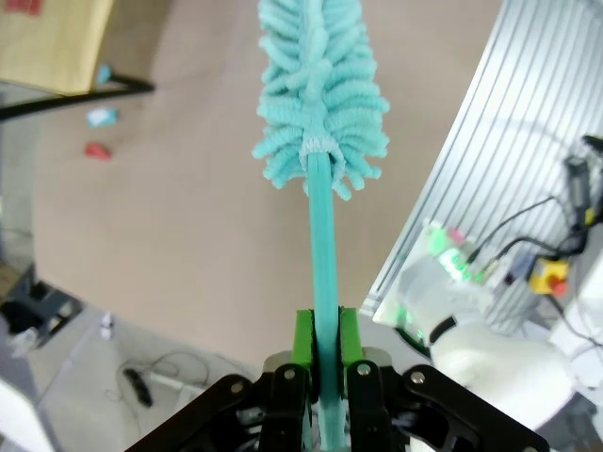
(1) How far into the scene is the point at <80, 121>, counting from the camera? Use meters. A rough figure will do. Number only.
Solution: 0.42
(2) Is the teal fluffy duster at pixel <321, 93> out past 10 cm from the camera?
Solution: yes
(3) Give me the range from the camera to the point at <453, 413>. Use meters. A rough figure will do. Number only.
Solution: 0.08
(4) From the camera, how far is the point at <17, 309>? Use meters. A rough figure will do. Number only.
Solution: 1.18
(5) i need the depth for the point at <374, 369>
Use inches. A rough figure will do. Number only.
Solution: 4
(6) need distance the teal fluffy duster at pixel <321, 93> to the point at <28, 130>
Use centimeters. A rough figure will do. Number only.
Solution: 190
